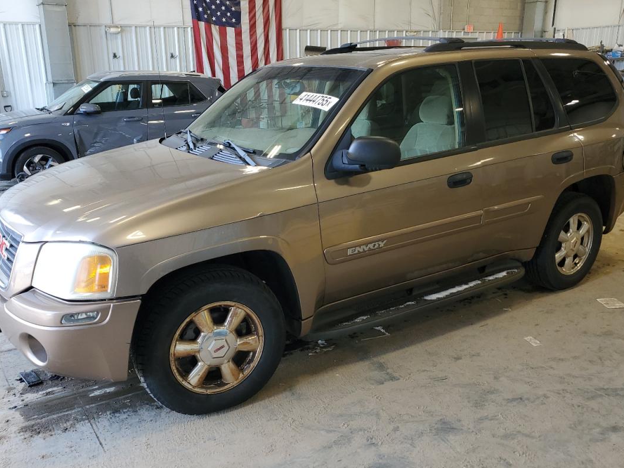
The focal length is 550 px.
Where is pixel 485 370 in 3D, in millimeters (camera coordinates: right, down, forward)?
(1010, 794, 3249)

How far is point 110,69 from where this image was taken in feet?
42.0

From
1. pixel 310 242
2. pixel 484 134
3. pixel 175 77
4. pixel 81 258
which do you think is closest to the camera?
pixel 81 258

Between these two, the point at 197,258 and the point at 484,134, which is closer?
the point at 197,258

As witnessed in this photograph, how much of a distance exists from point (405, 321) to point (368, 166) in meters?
1.49

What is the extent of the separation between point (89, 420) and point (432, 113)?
2560mm

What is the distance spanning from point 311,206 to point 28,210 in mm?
1387

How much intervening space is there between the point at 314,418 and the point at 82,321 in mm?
1223

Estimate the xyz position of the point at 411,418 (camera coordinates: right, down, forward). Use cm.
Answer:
(50, 93, 279)

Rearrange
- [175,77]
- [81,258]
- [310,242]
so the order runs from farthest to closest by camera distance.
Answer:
[175,77] > [310,242] > [81,258]

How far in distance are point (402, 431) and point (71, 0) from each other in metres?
12.5

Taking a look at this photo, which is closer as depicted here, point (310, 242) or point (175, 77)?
point (310, 242)

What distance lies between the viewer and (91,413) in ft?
9.29

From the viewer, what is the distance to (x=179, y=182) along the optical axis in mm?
2722

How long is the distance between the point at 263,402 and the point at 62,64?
36.5 feet

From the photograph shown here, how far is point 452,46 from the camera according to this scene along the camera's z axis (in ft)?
11.3

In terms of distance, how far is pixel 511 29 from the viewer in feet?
62.7

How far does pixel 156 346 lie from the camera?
98.8 inches

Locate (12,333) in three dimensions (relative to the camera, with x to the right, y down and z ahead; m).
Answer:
(-1.40, 0.47, 2.56)

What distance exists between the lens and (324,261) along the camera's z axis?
2902mm

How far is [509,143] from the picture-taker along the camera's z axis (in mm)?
3555

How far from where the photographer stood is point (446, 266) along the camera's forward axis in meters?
3.51

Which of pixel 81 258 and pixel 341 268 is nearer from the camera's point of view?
pixel 81 258
